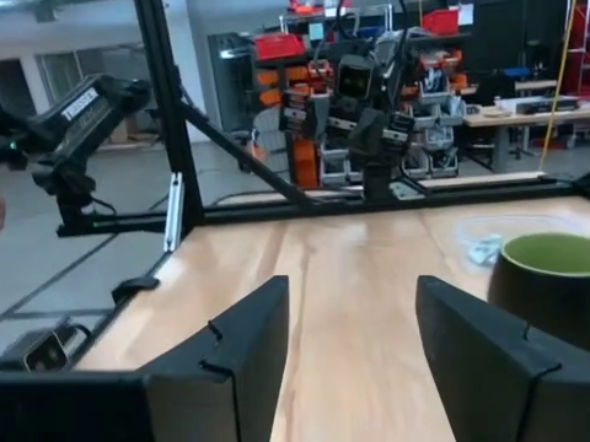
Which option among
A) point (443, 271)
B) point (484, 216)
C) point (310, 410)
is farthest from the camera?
point (484, 216)

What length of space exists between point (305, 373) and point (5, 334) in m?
2.231

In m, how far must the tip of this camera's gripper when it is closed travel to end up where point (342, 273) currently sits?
0.432

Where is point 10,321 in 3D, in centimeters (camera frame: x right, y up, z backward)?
(-148.4, -52.4, -212.8)

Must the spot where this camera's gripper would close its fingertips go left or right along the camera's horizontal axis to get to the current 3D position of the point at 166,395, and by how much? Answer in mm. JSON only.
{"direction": "left", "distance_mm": 28}

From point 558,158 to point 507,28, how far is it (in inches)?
62.14

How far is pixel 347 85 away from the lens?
0.545 m

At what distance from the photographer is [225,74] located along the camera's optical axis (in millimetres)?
4880

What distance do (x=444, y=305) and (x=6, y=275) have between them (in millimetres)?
3288

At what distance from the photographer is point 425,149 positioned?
2.167 m

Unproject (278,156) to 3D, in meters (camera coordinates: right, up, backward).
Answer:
(-0.109, 0.439, -2.734)

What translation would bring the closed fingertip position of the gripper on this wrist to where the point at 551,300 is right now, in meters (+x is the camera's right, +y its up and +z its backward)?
(0.168, -0.037, -0.166)

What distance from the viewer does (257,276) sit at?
0.556 m

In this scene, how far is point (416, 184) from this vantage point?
29.46 inches

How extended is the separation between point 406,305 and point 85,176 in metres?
0.647

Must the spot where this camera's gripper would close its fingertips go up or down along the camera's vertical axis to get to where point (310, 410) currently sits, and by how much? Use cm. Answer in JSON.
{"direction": "down", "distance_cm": 13.5}

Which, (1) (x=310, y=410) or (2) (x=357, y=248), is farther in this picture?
(2) (x=357, y=248)

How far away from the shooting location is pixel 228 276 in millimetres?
567

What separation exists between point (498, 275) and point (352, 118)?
12.28 inches

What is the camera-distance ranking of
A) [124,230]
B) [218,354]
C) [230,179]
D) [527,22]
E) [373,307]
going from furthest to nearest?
1. [527,22]
2. [230,179]
3. [124,230]
4. [373,307]
5. [218,354]

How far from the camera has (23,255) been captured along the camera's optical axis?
302.7 centimetres

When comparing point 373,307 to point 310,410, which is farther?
point 373,307

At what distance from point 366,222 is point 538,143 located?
4092 mm

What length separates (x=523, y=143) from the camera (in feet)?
12.883

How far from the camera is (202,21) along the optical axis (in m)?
4.780

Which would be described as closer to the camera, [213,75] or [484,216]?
[484,216]

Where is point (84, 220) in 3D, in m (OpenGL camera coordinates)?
(-0.409, 0.001, -0.791)
